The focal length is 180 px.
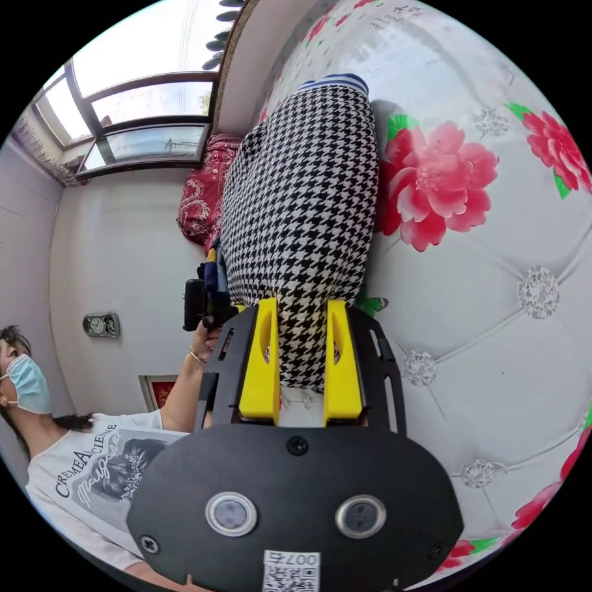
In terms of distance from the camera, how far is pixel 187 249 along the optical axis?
5.687ft

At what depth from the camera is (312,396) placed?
29.4cm

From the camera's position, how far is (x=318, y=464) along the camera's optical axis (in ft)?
0.125

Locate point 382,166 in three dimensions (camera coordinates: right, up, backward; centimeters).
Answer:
(10.1, 15.2, -17.3)

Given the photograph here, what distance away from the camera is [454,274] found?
114 mm

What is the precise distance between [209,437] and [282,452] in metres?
0.024

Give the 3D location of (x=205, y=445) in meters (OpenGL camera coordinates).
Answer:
(-0.028, -0.046, -0.041)

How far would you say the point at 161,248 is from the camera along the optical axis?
1.619m

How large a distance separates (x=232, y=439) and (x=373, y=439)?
4.4 cm

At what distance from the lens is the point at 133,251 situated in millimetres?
1480

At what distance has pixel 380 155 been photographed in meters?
0.173

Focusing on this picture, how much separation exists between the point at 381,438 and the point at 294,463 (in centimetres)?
2.8

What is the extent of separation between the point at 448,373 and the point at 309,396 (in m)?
0.246

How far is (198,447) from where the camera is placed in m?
0.040

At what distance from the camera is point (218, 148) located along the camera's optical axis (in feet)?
3.968

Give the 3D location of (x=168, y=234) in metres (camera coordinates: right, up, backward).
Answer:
(-1.343, 0.670, -1.623)
